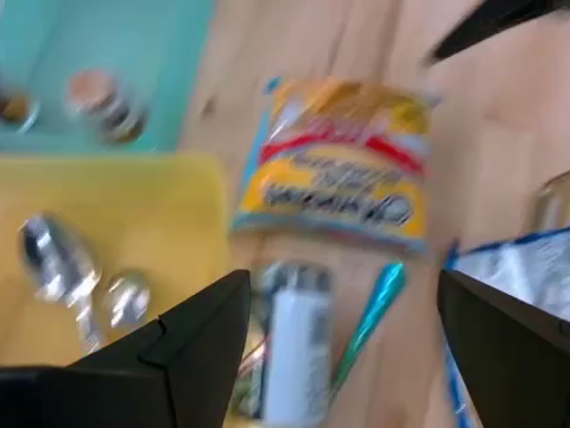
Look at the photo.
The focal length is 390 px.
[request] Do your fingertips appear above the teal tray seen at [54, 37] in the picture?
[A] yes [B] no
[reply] [B] no
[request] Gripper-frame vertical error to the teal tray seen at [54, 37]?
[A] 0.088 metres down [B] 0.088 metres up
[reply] [B] 0.088 metres up
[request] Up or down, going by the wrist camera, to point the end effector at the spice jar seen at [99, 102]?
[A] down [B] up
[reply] [B] up
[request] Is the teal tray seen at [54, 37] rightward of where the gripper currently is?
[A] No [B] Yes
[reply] [A] No
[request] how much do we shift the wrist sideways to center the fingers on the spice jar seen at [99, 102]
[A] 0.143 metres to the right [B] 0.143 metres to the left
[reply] [B] 0.143 metres to the left
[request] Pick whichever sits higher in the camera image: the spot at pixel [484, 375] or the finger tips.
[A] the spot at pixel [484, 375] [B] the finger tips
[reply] [B] the finger tips
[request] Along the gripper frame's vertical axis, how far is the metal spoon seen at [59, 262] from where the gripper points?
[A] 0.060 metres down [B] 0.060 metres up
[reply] [A] 0.060 metres down
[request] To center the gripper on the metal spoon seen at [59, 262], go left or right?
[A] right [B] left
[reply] [B] left
